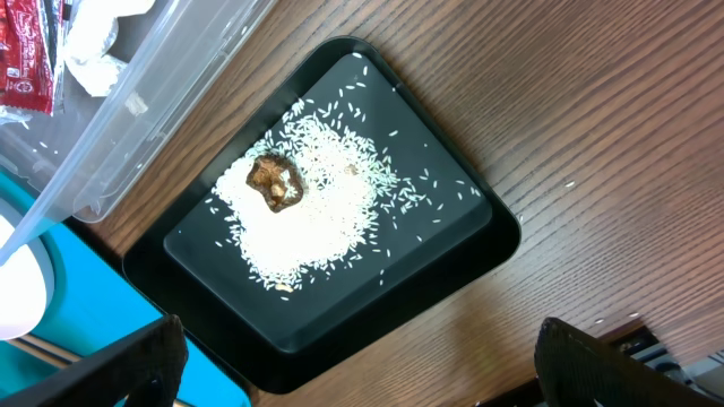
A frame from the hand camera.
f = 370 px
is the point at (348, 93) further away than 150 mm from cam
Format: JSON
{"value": true}
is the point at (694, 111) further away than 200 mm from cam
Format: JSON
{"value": true}
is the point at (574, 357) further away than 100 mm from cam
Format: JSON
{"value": false}
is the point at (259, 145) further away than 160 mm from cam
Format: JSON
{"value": true}
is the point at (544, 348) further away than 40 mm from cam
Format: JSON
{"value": true}
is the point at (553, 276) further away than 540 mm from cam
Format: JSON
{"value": false}
